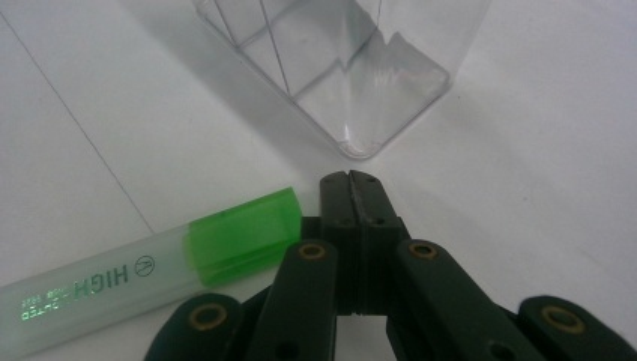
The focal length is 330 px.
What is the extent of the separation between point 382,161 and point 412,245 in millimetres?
65

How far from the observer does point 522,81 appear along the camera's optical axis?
0.139 meters

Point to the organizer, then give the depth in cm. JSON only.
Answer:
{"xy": [353, 139], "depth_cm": 13.6}

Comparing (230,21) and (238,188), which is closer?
(238,188)

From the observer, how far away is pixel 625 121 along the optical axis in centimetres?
12.9

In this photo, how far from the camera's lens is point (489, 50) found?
0.481 ft

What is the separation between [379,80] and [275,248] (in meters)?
0.087

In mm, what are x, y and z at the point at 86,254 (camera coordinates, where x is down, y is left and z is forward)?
(30, 92, 129)

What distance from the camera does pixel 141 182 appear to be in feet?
0.453

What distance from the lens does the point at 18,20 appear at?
182 mm

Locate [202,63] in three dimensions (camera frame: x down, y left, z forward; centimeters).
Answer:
(-5.6, 5.6, 15.8)

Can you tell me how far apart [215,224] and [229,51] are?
0.092 m

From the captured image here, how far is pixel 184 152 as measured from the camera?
14.2 centimetres

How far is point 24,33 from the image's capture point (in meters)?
0.178

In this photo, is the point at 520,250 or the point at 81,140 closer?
the point at 520,250

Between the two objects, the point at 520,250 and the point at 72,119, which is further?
the point at 72,119

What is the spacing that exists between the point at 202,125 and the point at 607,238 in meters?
0.164

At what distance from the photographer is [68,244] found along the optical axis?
131mm
